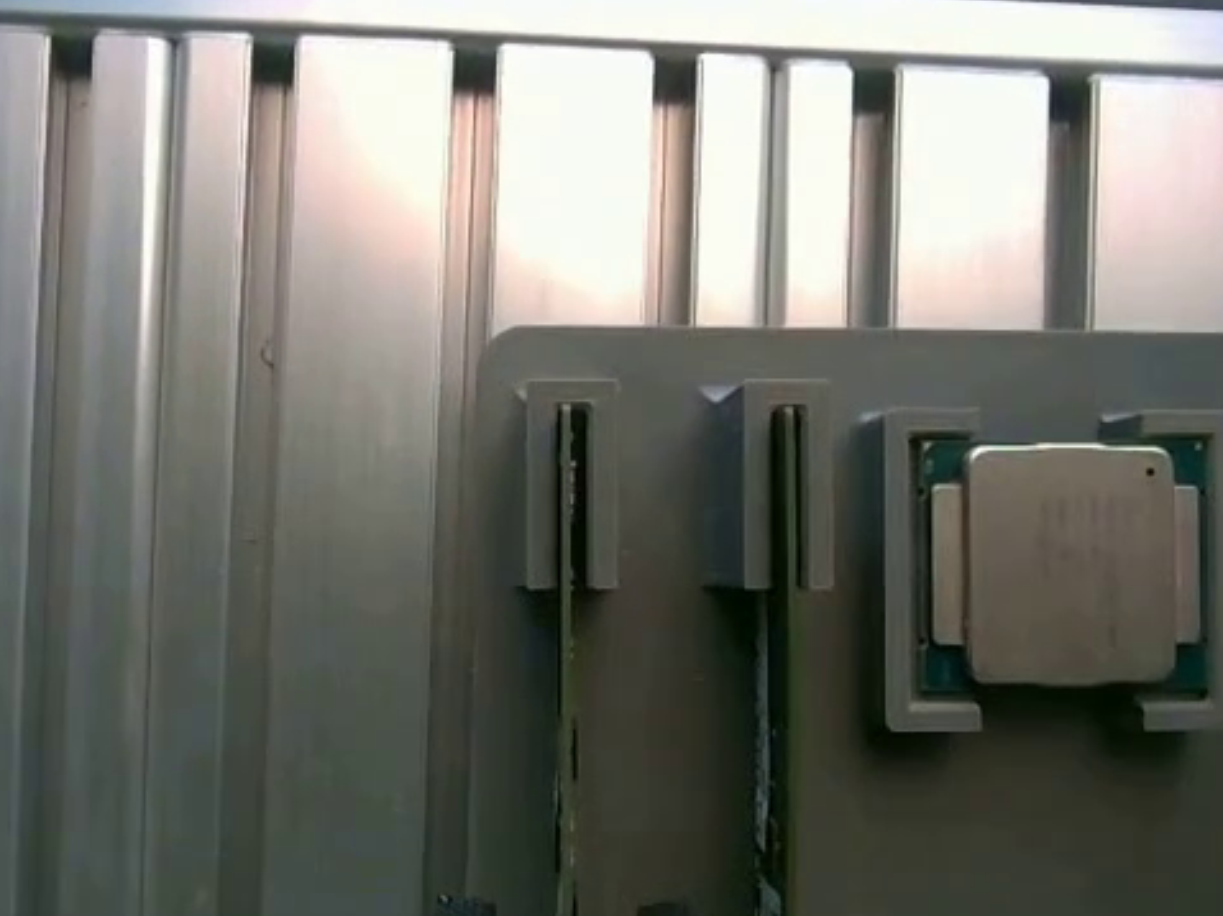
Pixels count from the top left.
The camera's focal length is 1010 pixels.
Query: teleop here, will the square silver processor near (1068,533) fit between the pads at 2.3cm open?
Result: Nope
Query: What's the distance to the square silver processor near (1068,533) from the camera position? Answer in a sentence.
Result: I'd say 18cm.
